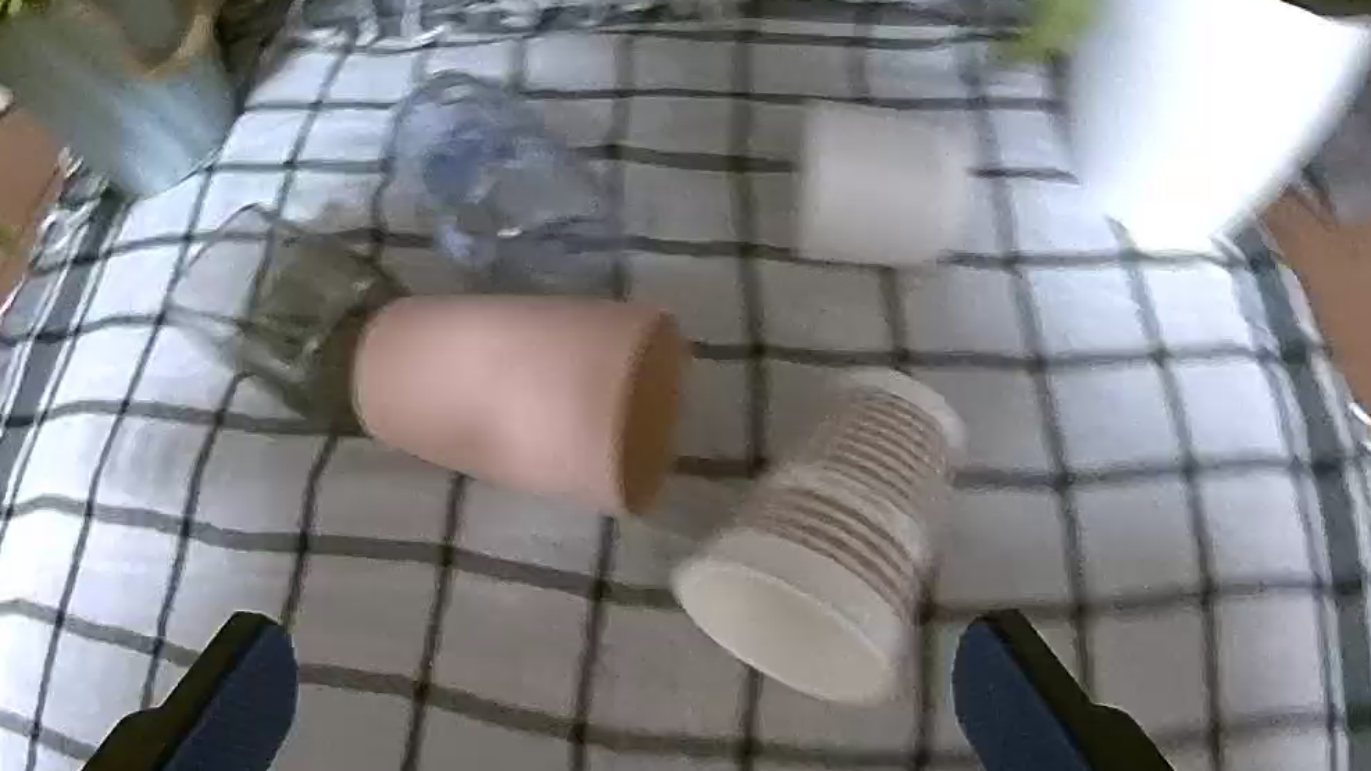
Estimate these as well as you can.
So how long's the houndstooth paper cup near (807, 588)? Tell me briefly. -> Roughly 106 millimeters.
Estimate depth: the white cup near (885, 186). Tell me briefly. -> Approximately 313 millimeters.
